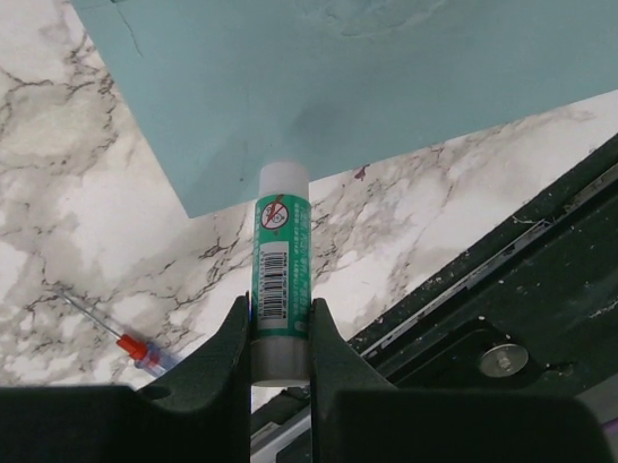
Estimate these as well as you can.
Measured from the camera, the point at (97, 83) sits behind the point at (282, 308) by 54 millimetres.
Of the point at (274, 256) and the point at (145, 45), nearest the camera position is the point at (274, 256).
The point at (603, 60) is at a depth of 184 millimetres.
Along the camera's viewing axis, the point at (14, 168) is 203 millimetres out.
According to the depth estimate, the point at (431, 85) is 187 millimetres from the camera.
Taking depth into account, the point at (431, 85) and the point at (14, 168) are 190 millimetres apart.
